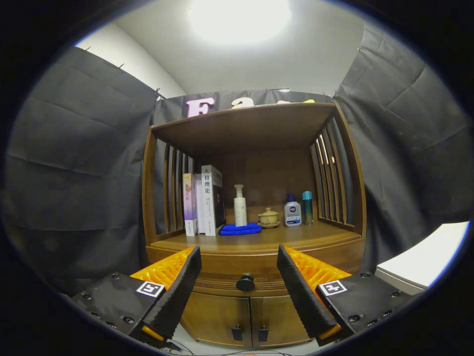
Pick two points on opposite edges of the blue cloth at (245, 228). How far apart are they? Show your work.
True size: about 13.3 cm
Edge pixels: (221, 230), (261, 227)
Size in the image = sqrt((261 - 221)^2 + (230 - 227)^2) = 40 px
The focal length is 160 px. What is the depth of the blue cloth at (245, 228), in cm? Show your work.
Depth = focal length * true size / size in the image = 160 * 13.3 / 40 = 53.2 cm
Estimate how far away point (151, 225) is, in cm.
38.2
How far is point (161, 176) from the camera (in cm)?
99.9
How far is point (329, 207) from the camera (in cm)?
50.6
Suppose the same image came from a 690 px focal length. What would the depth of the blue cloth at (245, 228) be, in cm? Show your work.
Depth = focal length * true size / size in the image = 690 * 13.3 / 40 = 229.4 cm
